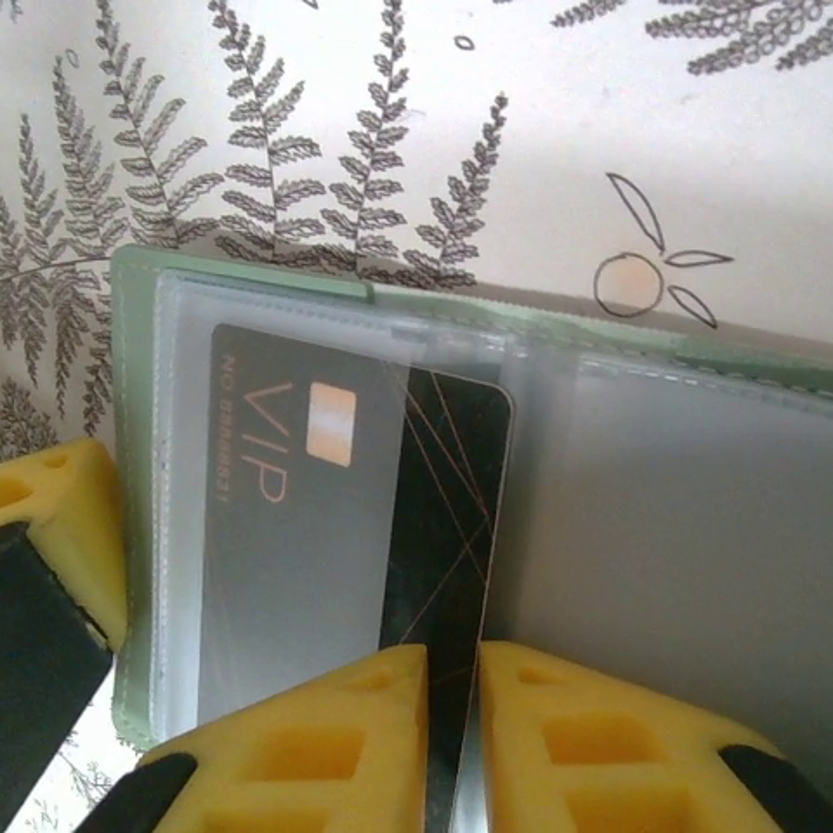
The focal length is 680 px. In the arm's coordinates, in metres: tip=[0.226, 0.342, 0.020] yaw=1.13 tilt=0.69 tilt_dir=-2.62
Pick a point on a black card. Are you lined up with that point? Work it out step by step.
Black card: pixel (302, 521)
Spot straight below the gripper: (470, 662)
Gap right in the picture ≈ -0.031 m
Gap up in the picture ≈ 0.017 m
Picture right, in the arm's axes = (cos(yaw), sin(yaw)) = (cos(1.13), sin(1.13)) = (0.427, 0.904)
Picture up, in the arm's axes = (-sin(yaw), cos(yaw)) = (-0.904, 0.427)
Move = gap right × picture right + gap up × picture up = -0.031 × (0.427, 0.904) + 0.017 × (-0.904, 0.427) = (-0.029, -0.021) m
Target = tip + move = (0.226, 0.342) + (-0.029, -0.021) = (0.197, 0.321) m
Distance to move = √((-0.029)² + (-0.021)²) = 0.036 m
Lined up (within 0.02 m)? 0.036 ≥ 0.02, so no
